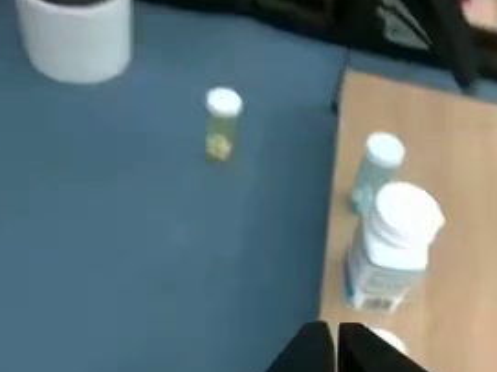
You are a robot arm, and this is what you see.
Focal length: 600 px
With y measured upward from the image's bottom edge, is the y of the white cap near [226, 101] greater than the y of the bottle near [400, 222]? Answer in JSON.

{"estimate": "yes"}

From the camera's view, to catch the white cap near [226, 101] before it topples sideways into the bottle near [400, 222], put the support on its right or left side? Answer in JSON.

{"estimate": "right"}

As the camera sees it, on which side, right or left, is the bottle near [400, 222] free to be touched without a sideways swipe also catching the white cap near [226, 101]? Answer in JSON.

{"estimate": "right"}

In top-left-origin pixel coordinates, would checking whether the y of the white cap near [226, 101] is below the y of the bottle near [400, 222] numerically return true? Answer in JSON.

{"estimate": "yes"}

